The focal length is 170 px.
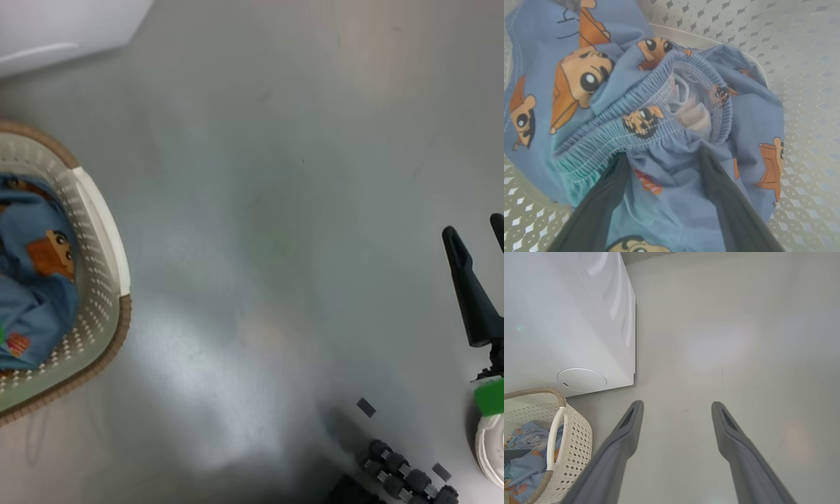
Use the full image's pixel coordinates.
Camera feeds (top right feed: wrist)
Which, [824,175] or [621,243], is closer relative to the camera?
[621,243]

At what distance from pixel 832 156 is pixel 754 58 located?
0.280ft

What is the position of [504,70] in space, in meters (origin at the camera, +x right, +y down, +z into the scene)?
(-0.114, -0.037, 0.111)

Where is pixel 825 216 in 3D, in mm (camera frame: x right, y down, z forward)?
(105, 62, 116)

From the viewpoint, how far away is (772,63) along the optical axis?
0.125m

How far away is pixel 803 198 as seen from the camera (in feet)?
0.431

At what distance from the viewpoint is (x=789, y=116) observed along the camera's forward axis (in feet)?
0.452

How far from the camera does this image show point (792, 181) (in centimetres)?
13.9

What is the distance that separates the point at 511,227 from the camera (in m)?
0.122

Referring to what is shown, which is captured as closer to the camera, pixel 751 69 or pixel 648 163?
pixel 648 163

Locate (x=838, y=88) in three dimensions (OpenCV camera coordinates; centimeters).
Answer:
(10.2, -2.3, 10.3)

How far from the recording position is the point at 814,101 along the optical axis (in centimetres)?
11.8

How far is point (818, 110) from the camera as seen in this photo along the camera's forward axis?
118 millimetres

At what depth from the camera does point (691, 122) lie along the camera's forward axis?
10.8 centimetres

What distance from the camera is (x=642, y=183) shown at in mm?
87

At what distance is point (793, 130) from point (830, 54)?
61mm

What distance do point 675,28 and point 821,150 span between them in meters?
0.133

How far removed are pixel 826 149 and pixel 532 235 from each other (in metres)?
0.225

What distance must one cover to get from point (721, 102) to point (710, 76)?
17mm

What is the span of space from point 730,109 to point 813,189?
8.9 centimetres

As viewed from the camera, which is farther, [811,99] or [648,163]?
[811,99]
